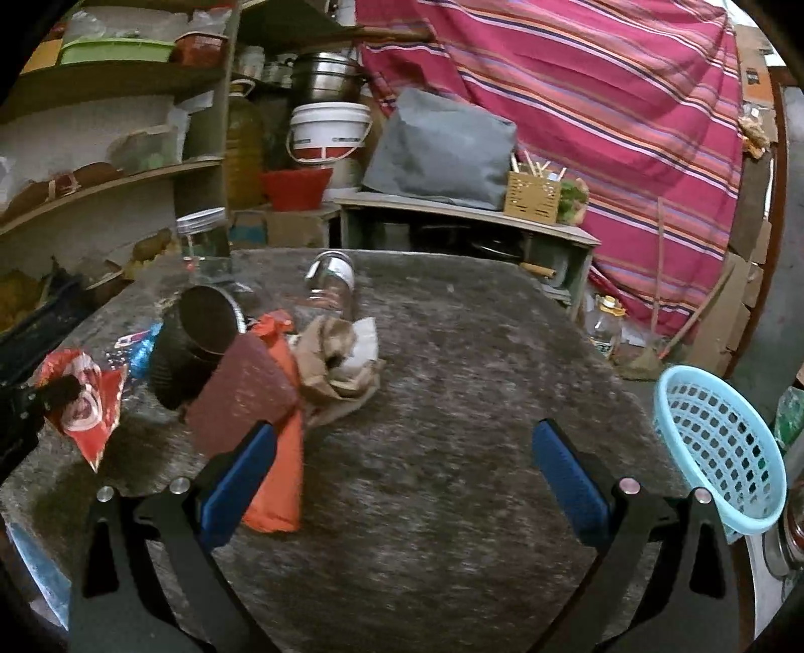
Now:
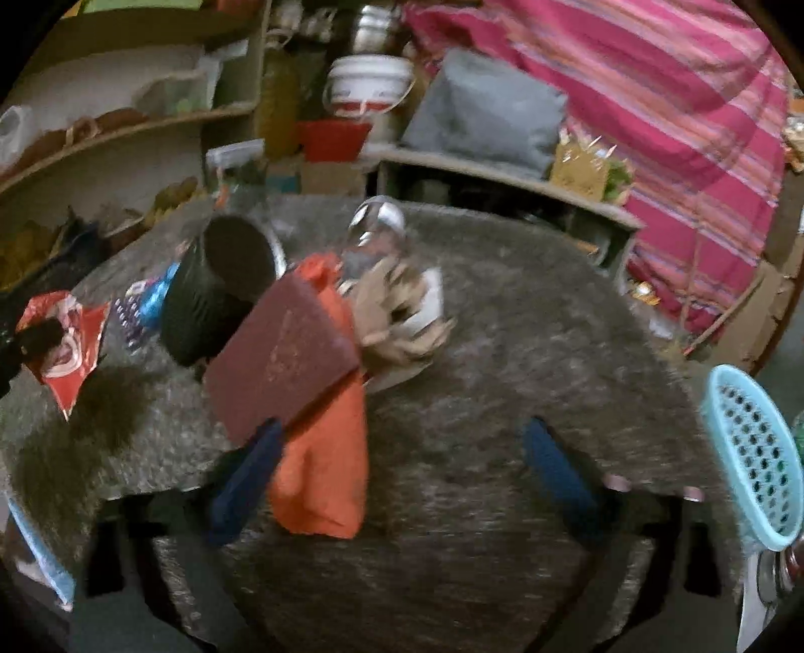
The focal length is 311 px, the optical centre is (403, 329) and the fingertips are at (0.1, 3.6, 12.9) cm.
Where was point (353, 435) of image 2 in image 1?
[293, 453]
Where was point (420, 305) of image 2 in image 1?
[352, 351]
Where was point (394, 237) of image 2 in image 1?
[342, 288]
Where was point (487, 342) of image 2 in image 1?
[425, 374]
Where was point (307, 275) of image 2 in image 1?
[261, 332]
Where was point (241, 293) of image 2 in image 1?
[211, 349]
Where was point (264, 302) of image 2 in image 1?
[228, 356]
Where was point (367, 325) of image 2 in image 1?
[308, 370]
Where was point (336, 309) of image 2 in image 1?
[283, 359]
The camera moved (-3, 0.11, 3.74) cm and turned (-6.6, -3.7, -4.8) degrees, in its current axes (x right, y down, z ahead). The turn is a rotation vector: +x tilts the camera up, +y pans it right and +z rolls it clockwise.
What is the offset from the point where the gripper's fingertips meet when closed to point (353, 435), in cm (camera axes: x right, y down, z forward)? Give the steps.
Match in image 1: (293, 453)
Lens distortion: too large to triangulate
Estimated depth ~ 10.5 cm
Right of the camera ~ -1.8 cm
Down from the camera ~ 3.7 cm
Offset = (right, down, depth) - fingertips = (-1.8, 3.7, 10.5) - (0.1, 3.6, 12.9) = (-1.9, 0.1, -2.4) cm
Between the fingers? yes
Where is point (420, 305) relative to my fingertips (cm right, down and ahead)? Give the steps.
Match in image 1: (352, 351)
Lens distortion: small
Corrected for the turn = (352, 351) rotated by (6.6, 3.7, 4.8) degrees = (372, 312)
Disparity in x = 372 - 420 = -48 px
Pixels from centre = 372 - 403 = -31 px
Depth = (focal length * move right - pixels from centre * move ahead) / disparity = (311 * (-3) - (-31) * 3.74) / (-48) = (-933 - (-115.94)) / (-48) = -817.06 / (-48) = 17.0 cm
Right of the camera = (x - centre x) * depth / focal length = (420 - 403) * 17.0 / 311 = 0.9 cm
Down from the camera = (y - centre y) * depth / focal length = (305 - 329) * 17.0 / 311 = -1.3 cm
Offset = (right, down, depth) - fingertips = (0.9, -1.3, 17.0) - (0.1, 3.6, 12.9) = (0.8, -4.9, 4.1) cm
Between the fingers? no
